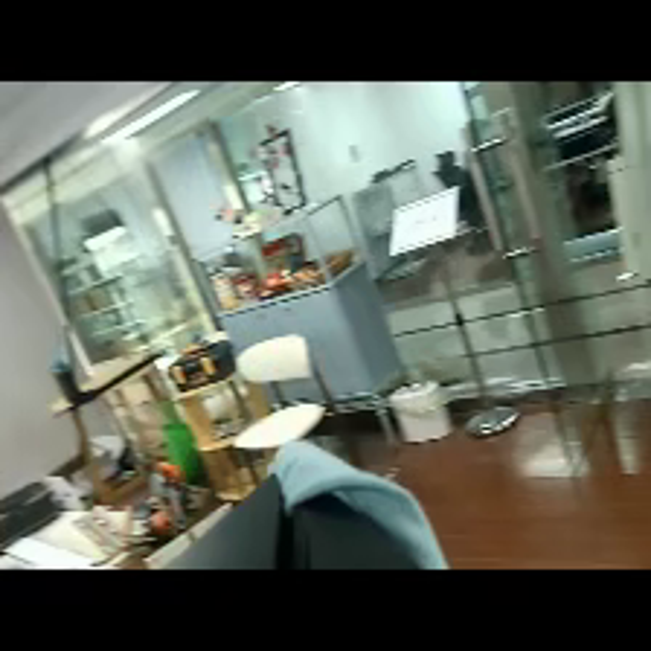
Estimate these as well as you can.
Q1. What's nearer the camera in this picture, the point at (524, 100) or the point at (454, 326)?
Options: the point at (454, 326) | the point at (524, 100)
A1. the point at (524, 100)

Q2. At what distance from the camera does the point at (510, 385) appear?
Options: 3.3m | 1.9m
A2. 3.3m

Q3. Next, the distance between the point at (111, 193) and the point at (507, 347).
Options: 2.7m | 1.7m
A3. 2.7m

